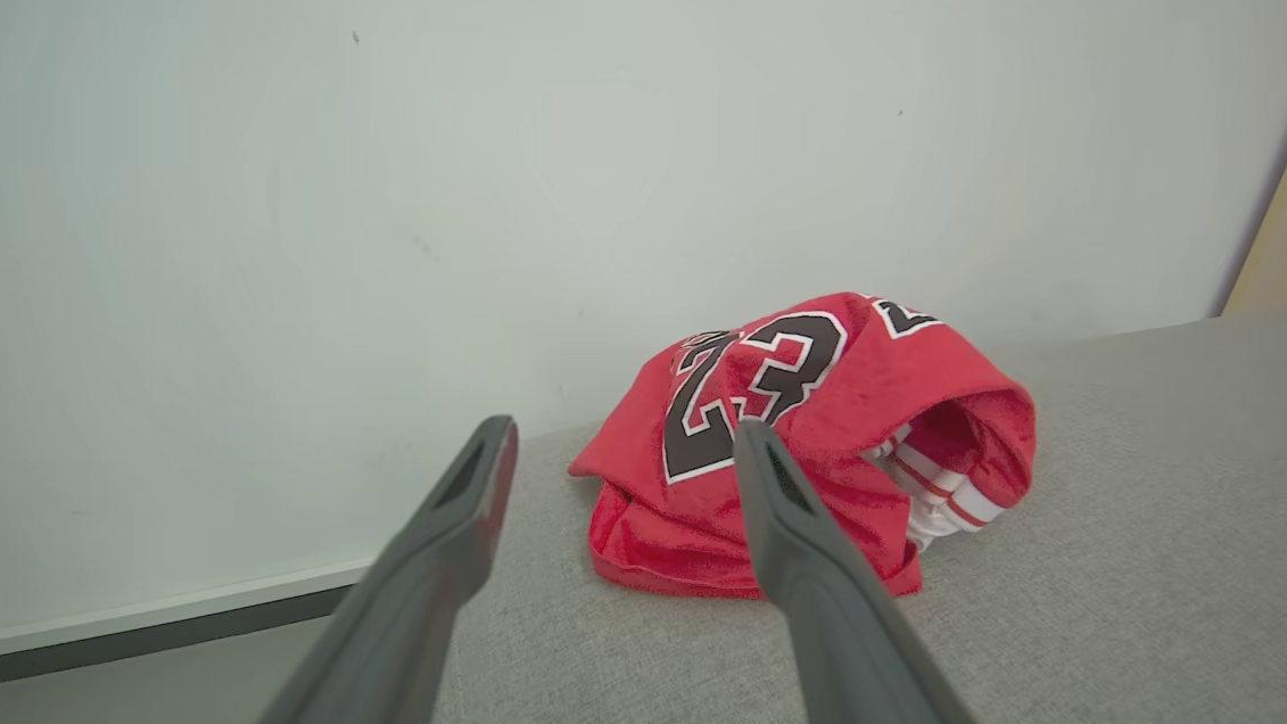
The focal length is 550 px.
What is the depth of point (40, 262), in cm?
43.1
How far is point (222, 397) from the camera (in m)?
0.522
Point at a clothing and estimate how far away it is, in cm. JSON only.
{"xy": [873, 387], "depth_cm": 19.9}
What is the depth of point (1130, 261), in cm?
86.6
